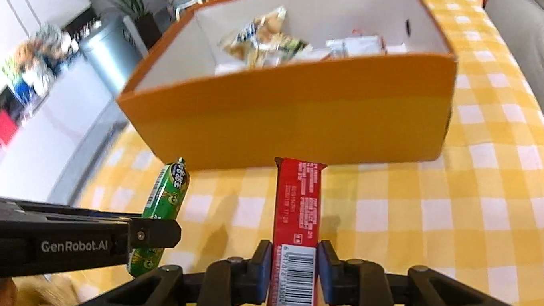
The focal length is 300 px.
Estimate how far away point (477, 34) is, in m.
0.373
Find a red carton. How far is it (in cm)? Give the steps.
Pixel: (292, 299)
Endpoints: (273, 238), (318, 241)
Apparent span = sqrt((318 - 273)^2 + (241 - 238)^2) = 45 px
Real span ≈ 2.1 cm
Distance from the camera = focal length * real span / apparent span = 300 * 2.1 / 45 = 14.0 cm
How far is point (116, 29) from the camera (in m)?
1.048
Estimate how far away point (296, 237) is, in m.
0.140
